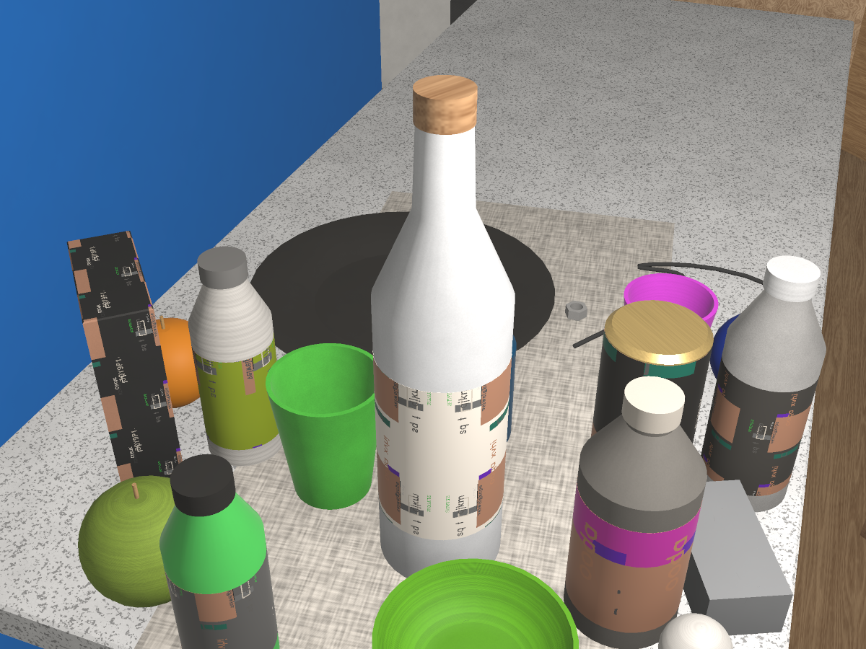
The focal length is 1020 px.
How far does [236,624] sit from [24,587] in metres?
0.171

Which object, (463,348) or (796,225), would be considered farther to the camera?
(796,225)

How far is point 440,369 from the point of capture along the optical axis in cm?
51.7

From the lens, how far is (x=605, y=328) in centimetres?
62.7

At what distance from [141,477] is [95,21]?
623mm

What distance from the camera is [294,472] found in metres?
0.654

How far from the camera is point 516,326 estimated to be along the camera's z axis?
81.1 centimetres

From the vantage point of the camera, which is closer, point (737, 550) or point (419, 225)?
point (419, 225)

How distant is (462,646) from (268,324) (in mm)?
233

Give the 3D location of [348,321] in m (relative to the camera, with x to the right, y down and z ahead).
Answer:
(-0.069, -0.002, 0.830)

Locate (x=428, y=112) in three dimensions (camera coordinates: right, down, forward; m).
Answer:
(-0.002, -0.096, 0.463)

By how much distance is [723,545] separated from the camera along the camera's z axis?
1.958 feet

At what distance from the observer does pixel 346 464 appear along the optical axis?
2.090ft

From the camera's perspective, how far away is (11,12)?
3.044 feet

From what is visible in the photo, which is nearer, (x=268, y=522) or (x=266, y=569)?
(x=266, y=569)

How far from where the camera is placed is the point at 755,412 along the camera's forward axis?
61.8 centimetres

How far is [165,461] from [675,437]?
0.306 metres
